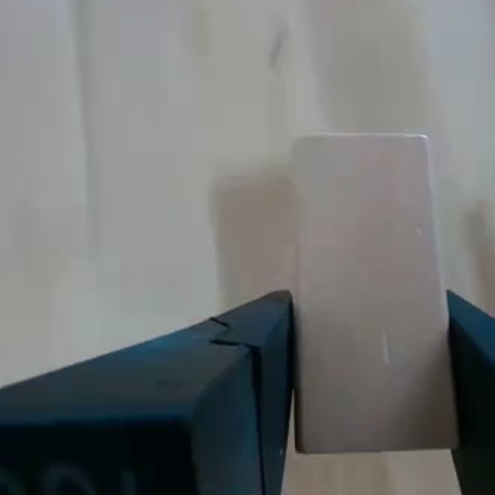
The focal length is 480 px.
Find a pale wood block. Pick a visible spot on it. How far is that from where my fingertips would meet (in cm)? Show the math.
Where the fingertips would meet: at (359, 317), depth ~ 11.0 cm
Pale wood block: at (374, 374), depth ~ 8.6 cm
Forward = object depth - fingertip depth = 8.6 - 11.0 = -2.4 cm
Right of the fingertips ~ 0.1 cm
Down from the fingertips ~ 0.6 cm
Straight-line distance = sqrt(forward**2 + right**2 + down**2) = sqrt((-2.4)**2 + 0.1**2 + 0.6**2) = 2.5 cm
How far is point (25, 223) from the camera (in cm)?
17.9
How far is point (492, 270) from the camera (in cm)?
17.3
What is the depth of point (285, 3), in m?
0.194
